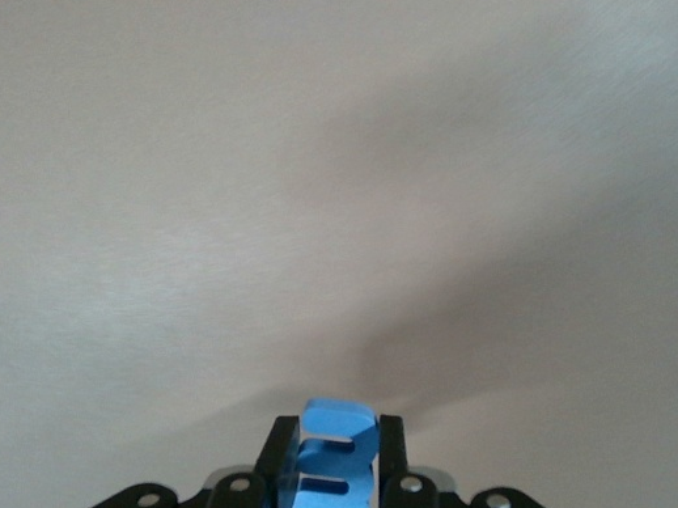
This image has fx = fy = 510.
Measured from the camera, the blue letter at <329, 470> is 14.5 centimeters away.
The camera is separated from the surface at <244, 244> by 19.3 centimeters.
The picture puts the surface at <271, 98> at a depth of 18.7 centimeters.
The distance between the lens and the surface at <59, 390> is 20.3 centimeters.
